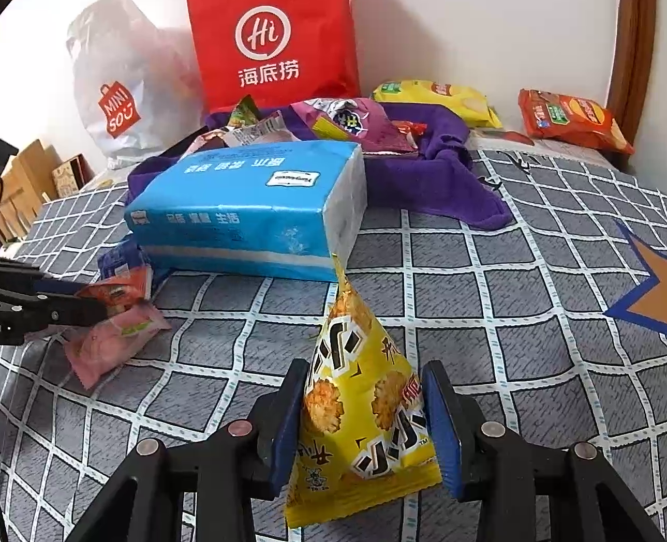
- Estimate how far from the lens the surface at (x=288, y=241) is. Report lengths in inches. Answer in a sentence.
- The surface at (x=288, y=241) appears at a camera distance of 7 in.
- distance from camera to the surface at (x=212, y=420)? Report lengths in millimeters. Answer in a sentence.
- From the lens, the surface at (x=212, y=420) is about 124 mm away.
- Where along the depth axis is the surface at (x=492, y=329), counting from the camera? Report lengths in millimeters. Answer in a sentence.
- Seen from the camera, the surface at (x=492, y=329) lies at a depth of 145 mm.
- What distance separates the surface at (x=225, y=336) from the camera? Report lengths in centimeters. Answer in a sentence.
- The surface at (x=225, y=336) has a depth from the camera of 16 cm.
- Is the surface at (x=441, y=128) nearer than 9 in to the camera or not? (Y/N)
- N
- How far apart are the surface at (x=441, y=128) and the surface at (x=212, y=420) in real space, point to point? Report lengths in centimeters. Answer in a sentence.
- The distance of the surface at (x=441, y=128) from the surface at (x=212, y=420) is about 33 cm.
